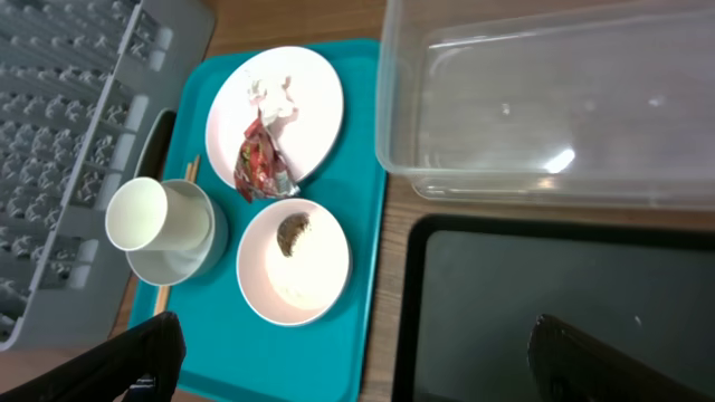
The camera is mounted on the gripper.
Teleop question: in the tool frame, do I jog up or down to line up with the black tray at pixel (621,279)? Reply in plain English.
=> Move the gripper down.
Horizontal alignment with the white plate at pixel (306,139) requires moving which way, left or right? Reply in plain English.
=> Hmm, left.
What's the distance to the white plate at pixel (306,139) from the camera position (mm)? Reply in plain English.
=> Close to 417 mm.
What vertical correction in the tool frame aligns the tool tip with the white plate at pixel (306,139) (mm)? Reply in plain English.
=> Move the gripper 39 mm down.
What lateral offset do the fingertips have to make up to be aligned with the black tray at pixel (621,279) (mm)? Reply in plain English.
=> 215 mm right, roughly.
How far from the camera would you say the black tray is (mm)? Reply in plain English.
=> Close to 290 mm.
